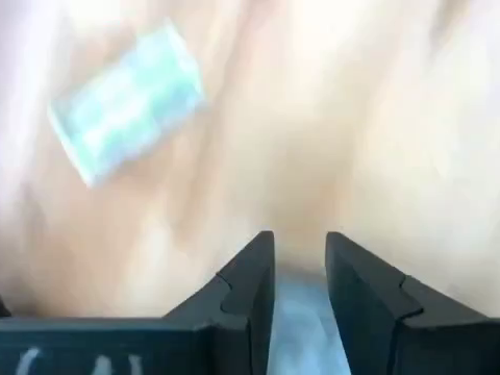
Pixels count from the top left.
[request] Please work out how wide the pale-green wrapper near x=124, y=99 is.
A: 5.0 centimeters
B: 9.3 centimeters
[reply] A: 5.0 centimeters
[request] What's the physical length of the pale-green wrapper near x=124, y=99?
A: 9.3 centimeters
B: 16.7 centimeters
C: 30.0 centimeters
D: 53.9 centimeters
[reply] A: 9.3 centimeters
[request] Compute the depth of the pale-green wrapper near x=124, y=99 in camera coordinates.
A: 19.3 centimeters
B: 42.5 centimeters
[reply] A: 19.3 centimeters
